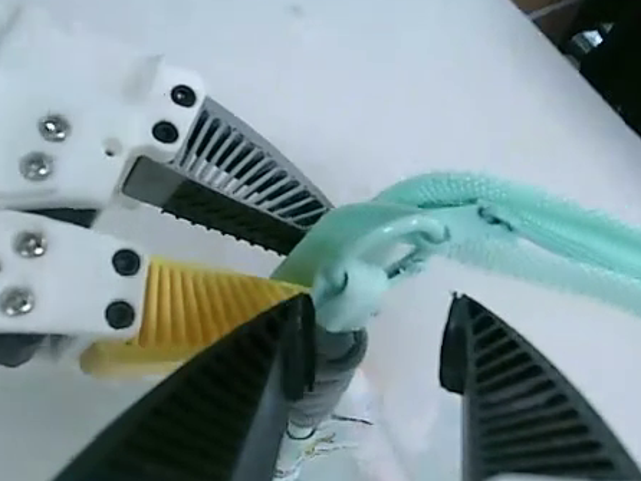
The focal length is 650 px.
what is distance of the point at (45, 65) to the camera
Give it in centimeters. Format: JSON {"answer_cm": 15.2}
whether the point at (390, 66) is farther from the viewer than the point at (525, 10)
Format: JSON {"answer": false}
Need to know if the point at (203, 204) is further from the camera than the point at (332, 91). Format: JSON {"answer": false}
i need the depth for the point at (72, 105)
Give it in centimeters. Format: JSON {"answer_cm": 15.4}
